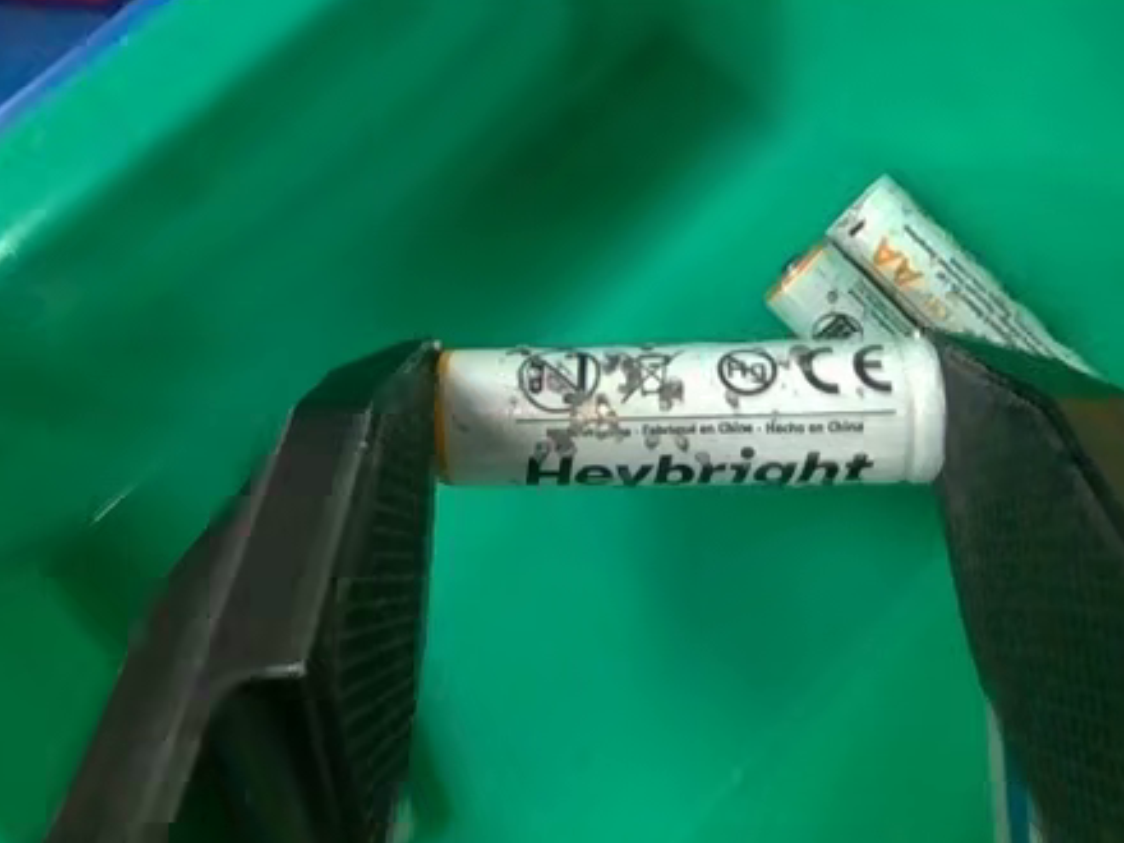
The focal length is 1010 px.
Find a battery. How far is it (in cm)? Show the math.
Location: (688, 412)
Edge pixels: (689, 345), (692, 483)
Span in pixels = sqrt((692 - 689)**2 + (483 - 345)**2) = 138 px
True span ~ 1.4 cm
Depth = focal length * true span / span in pixels = 1010 * 1.4 / 138 = 10.2 cm
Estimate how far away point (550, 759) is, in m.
0.147
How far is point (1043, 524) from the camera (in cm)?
7.3
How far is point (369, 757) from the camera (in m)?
0.067
